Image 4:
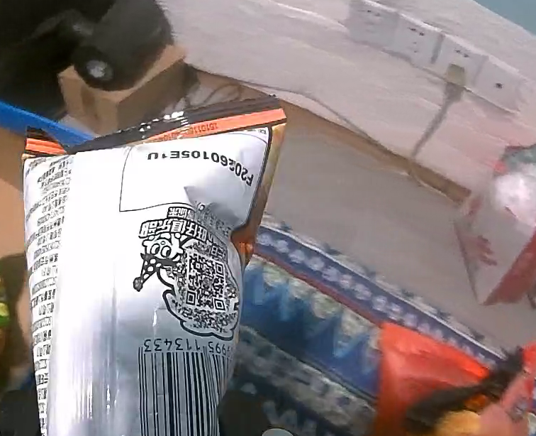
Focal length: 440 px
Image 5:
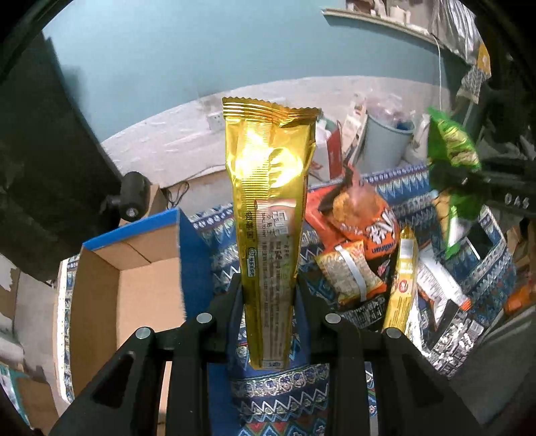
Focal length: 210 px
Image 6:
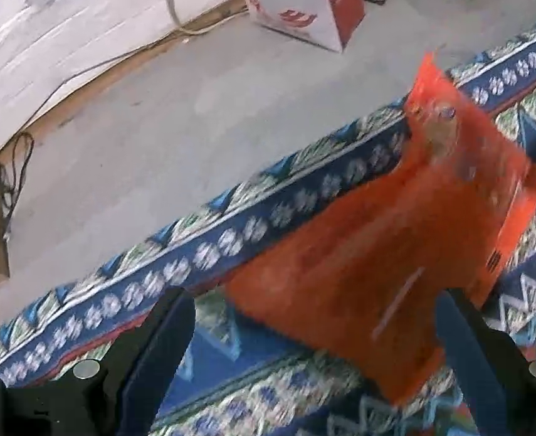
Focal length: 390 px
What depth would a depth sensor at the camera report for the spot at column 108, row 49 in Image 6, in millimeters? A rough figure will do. 669 millimetres.
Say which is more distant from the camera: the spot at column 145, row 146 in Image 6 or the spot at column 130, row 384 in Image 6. The spot at column 145, row 146 in Image 6.
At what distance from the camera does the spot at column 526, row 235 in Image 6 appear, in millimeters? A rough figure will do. 181 millimetres.
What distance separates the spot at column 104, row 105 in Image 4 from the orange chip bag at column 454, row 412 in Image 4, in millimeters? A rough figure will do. 805 millimetres.
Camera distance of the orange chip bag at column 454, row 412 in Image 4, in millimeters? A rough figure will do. 211 millimetres.
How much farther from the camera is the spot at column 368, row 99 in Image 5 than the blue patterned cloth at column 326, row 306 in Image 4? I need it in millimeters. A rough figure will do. 367 millimetres.
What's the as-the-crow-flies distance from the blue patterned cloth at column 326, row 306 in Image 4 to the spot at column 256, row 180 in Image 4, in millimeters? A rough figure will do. 233 millimetres.
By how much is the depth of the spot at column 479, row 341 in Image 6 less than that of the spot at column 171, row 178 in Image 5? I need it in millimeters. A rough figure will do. 850 millimetres.
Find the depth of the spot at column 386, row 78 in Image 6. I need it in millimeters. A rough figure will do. 632 millimetres.
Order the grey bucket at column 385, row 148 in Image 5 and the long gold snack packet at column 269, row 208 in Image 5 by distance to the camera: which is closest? The long gold snack packet.
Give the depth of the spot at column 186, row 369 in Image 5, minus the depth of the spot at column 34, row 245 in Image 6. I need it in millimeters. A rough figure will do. -621 millimetres.
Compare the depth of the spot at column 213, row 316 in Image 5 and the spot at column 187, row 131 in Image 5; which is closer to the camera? The spot at column 213, row 316 in Image 5.
